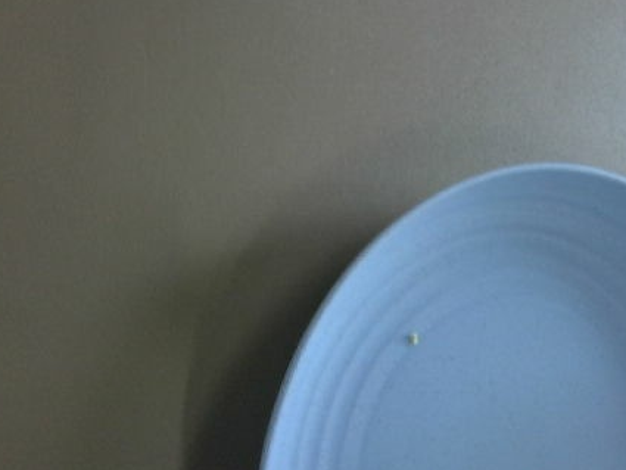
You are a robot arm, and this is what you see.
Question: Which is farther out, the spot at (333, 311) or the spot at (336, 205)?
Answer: The spot at (336, 205).

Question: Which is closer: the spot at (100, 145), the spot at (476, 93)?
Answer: The spot at (100, 145).

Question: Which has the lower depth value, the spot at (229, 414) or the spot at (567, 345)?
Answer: The spot at (229, 414).

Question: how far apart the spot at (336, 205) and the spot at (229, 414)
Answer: 7.7 cm.

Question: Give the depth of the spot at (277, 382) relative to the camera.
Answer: 22.3 cm.

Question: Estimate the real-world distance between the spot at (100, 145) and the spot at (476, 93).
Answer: 13.9 cm.

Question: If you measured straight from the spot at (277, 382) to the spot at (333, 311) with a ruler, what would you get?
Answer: 3.7 cm.

